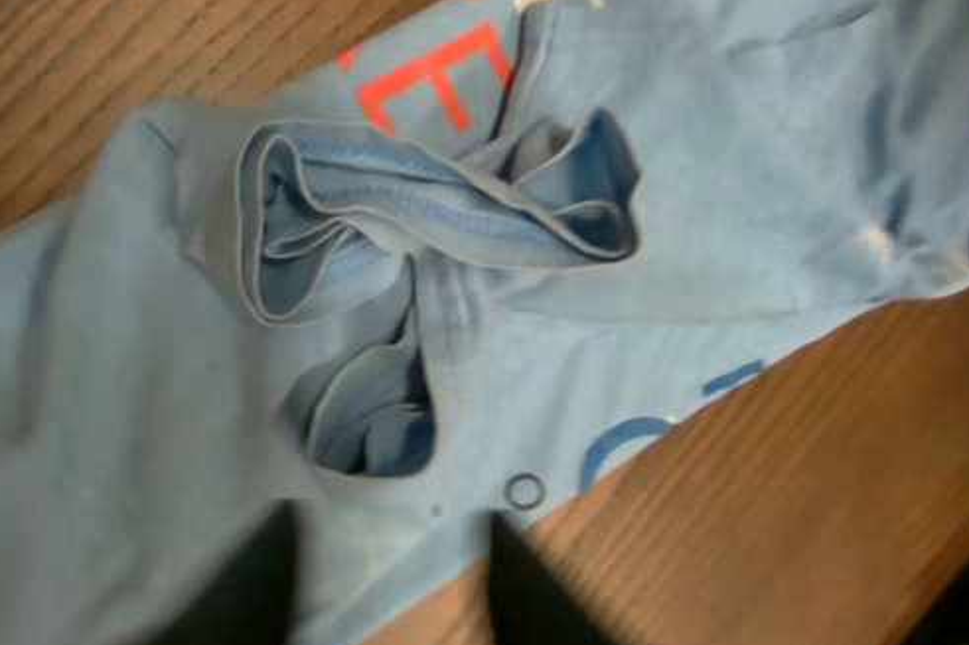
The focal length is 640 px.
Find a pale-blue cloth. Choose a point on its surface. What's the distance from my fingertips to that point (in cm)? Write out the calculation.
Where the fingertips would meet: at (390, 532), depth ≈ 9.5 cm
Pale-blue cloth: at (336, 314), depth ≈ 20.2 cm
Forward = object depth - fingertip depth = 20.2 - 9.5 = 10.7 cm
Right of the fingertips ≈ -1.8 cm
Down from the fingertips ≈ -3.1 cm
Straight-line distance = √(forward² + right² + down²) = √(10.7² + (-1.8)² + (-3.1)²) = 11.3 cm
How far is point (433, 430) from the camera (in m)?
0.212
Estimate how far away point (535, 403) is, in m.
0.246
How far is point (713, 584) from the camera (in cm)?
28.7
